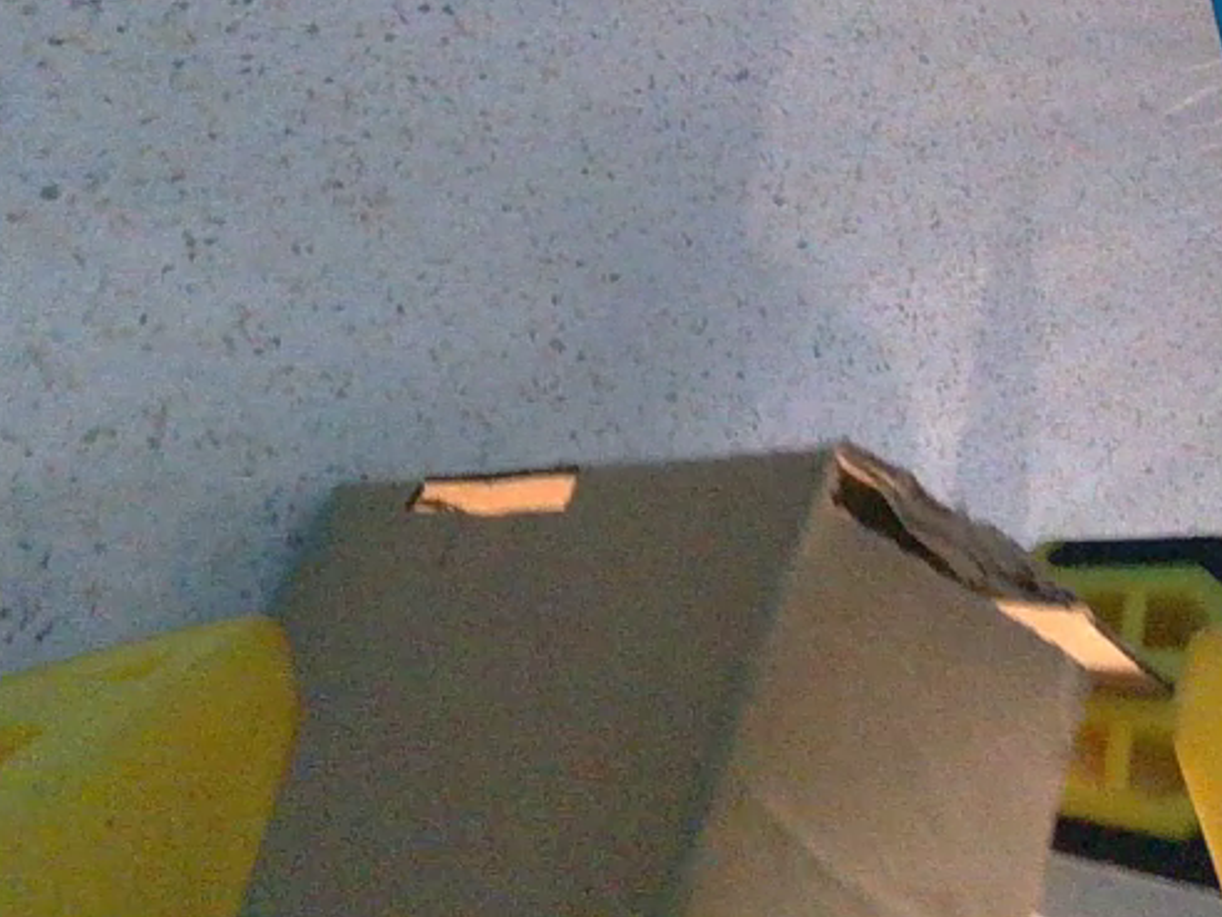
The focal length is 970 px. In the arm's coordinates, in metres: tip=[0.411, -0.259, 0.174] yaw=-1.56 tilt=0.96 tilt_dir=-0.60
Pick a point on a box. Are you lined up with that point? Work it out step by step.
Box: at (666, 697)
Going straight down, the gripper lands at: (719, 675)
Error right in the image ≈ 0.000 m
Error up in the image ≈ -0.002 m
Image right, in the arm's axes = (cos(yaw), sin(yaw)) = (cos(-1.56), sin(-1.56)) = (0.011, -1.000)
Image up, in the arm's axes = (-sin(yaw), cos(yaw)) = (1.000, 0.011)
Move = error right × image right + error up × image up = 0.000 × (0.011, -1.000) + (-0.002) × (1.000, 0.011) = (-0.002, 0.000) m
Goal = tip + move = (0.411, -0.259) + (-0.002, 0.000) = (0.409, -0.259) m
Length of the move = √((-0.002)² + 0.000²) = 0.002 m
Lined up (within 0.02 m)? 0.002 < 0.02, so yes
